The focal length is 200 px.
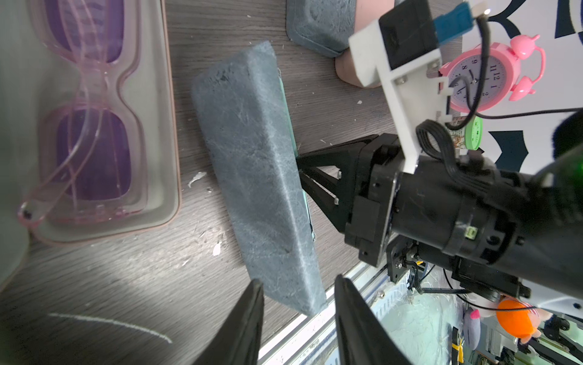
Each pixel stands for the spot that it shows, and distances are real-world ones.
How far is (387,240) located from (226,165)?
0.378ft

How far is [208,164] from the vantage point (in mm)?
164

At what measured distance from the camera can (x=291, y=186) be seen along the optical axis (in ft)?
0.394

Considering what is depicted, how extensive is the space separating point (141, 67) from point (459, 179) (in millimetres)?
204

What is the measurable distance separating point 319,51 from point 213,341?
23.1 centimetres

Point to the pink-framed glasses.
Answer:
(88, 126)

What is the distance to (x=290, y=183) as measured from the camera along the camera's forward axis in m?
0.120

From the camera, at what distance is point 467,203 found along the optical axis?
112 millimetres

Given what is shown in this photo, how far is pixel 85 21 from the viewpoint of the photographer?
10.9 cm

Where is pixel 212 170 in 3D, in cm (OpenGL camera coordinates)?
(-6.9, 0.4, -16.6)

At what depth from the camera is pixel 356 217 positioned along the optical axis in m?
0.124

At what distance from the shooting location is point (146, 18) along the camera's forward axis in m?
0.128

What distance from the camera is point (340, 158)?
0.470ft

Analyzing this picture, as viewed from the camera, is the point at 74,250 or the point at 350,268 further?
the point at 350,268

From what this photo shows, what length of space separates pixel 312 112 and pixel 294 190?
0.127 m

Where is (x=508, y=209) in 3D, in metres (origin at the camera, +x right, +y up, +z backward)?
(0.109, -0.016, -0.105)

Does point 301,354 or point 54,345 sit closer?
point 54,345

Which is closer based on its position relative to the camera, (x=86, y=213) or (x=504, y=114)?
(x=86, y=213)
